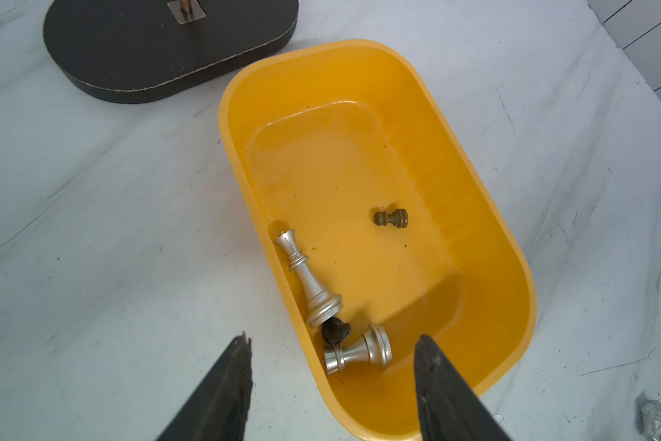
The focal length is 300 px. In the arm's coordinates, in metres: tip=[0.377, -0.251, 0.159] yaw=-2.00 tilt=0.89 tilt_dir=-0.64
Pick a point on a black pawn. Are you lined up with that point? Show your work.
Black pawn: pixel (335, 329)
Where the gripper would land if lowered vertically: (275, 327)
Offset right in the image ≈ 0.040 m
Offset up in the image ≈ 0.000 m
Image right, in the arm's axes = (cos(yaw), sin(yaw)) = (cos(-2.00), sin(-2.00)) = (-0.416, -0.909)
Image up, in the arm's axes = (-sin(yaw), cos(yaw)) = (0.909, -0.416)
Move = offset right × image right + offset up × image up = 0.040 × (-0.416, -0.909) + 0.000 × (0.909, -0.416) = (-0.017, -0.036) m
Goal = tip + move = (0.377, -0.251) + (-0.017, -0.036) = (0.360, -0.287) m
Distance to move = √((-0.017)² + (-0.036)²) = 0.040 m
Lined up (within 0.02 m)? 0.040 ≥ 0.02, so no
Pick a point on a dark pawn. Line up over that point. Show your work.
Dark pawn: pixel (389, 219)
Where the gripper would land if lowered vertically: (275, 327)
Offset right in the image ≈ 0.091 m
Offset up in the image ≈ 0.078 m
Image right, in the arm's axes = (cos(yaw), sin(yaw)) = (cos(-2.00), sin(-2.00)) = (-0.416, -0.909)
Image up, in the arm's axes = (-sin(yaw), cos(yaw)) = (0.909, -0.416)
Move = offset right × image right + offset up × image up = 0.091 × (-0.416, -0.909) + 0.078 × (0.909, -0.416) = (0.033, -0.115) m
Goal = tip + move = (0.377, -0.251) + (0.033, -0.115) = (0.410, -0.366) m
Distance to move = √(0.033² + (-0.115)²) = 0.120 m
Lined up already (within 0.02 m)? 0.120 ≥ 0.02, so no
